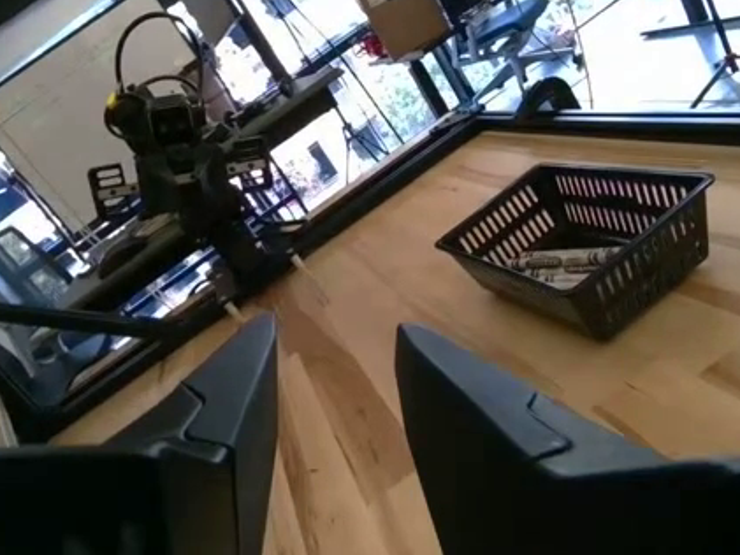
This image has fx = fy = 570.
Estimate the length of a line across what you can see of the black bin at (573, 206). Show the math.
True span ≈ 16.9 cm
Edge pixels: (438, 243), (703, 258)
Span in the image = √((703 - 438)² + (258 - 243)²) = 265 px
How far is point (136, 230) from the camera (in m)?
1.249
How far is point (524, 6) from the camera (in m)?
3.453
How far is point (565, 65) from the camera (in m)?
3.524
